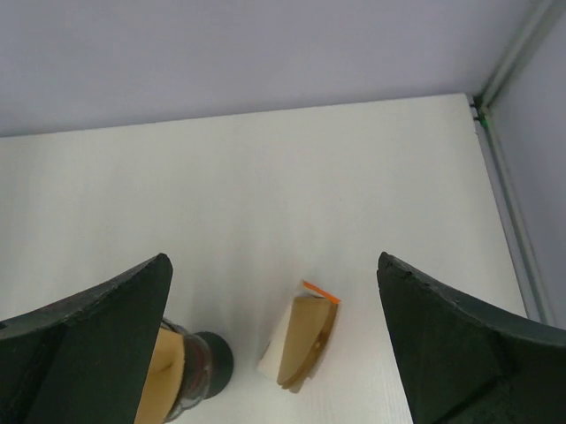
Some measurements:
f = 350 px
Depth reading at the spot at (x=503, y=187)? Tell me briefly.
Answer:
22.1 in, roughly.
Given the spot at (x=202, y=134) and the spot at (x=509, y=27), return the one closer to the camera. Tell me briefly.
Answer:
The spot at (x=509, y=27).
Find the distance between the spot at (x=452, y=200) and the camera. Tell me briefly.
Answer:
Around 21.5 in.
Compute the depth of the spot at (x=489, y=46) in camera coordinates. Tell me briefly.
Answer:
Close to 20.9 in.
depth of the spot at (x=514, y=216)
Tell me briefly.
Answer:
It's 21.6 in away.
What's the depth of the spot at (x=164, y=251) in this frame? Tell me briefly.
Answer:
Depth: 22.5 in.
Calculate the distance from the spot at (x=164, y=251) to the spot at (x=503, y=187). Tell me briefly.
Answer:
About 22.3 in apart.
